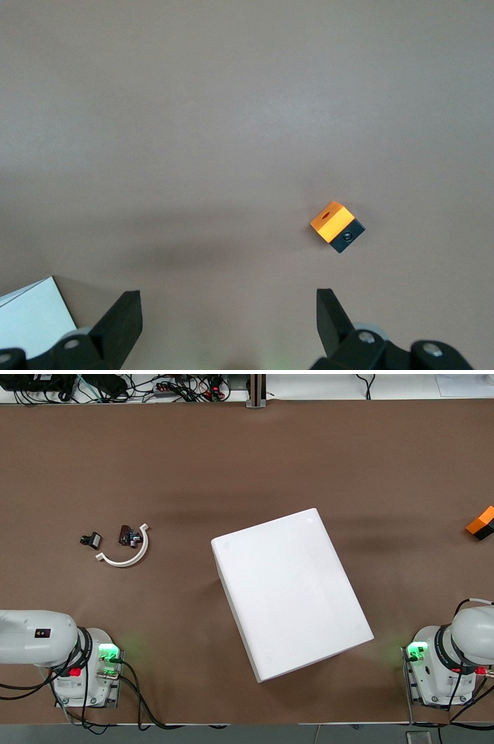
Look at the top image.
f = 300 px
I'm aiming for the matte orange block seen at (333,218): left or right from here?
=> right
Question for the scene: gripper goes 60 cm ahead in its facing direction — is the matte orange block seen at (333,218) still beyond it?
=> No
